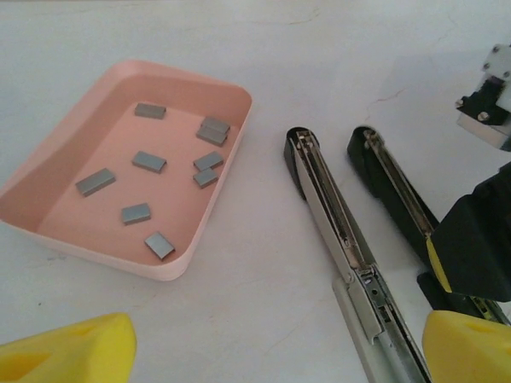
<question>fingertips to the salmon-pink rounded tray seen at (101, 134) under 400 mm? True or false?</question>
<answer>true</answer>
